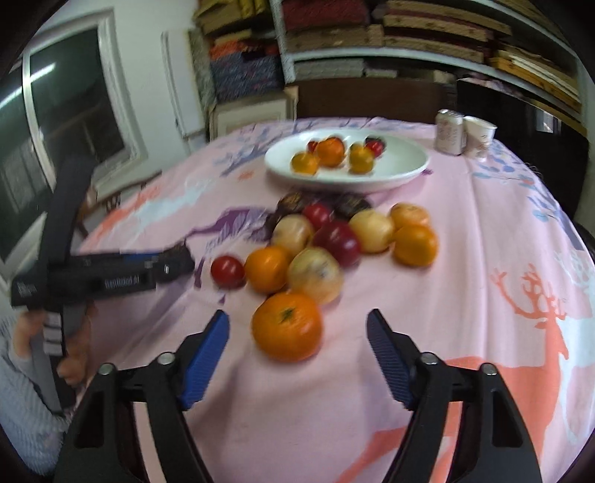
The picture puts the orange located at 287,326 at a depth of 12.3 centimeters.
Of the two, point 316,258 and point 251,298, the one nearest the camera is point 316,258.
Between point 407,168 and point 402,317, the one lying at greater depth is point 407,168.
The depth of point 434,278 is 16.8 centimeters.
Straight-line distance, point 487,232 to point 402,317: 16.0 centimeters.
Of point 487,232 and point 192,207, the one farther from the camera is point 192,207.
